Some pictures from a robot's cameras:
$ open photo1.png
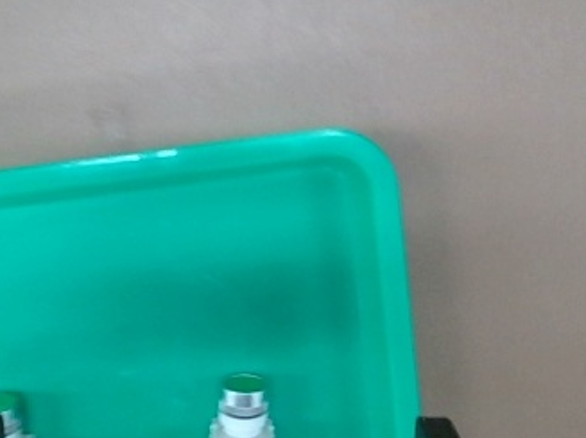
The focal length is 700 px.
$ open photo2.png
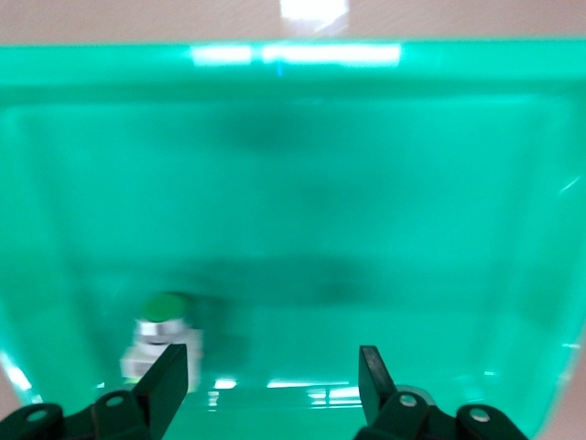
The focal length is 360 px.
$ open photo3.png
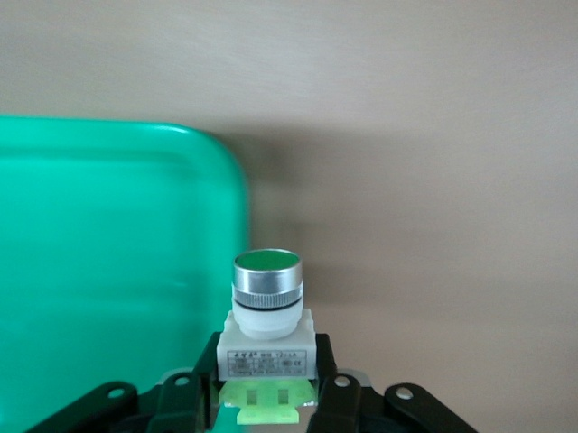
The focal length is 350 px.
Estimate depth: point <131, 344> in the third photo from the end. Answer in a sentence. That's 41.4 cm.
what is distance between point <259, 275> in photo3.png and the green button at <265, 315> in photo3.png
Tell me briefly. Just about 1.7 cm.
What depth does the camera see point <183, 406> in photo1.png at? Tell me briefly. Maybe 42.5 cm.
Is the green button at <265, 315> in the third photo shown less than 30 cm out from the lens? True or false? true
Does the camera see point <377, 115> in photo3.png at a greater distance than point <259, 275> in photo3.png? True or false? true
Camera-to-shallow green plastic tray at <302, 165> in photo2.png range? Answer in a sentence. It's about 18.7 cm away.
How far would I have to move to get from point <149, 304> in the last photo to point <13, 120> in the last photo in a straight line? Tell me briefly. About 13.2 cm apart.
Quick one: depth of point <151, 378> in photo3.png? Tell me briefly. Roughly 25.8 cm.
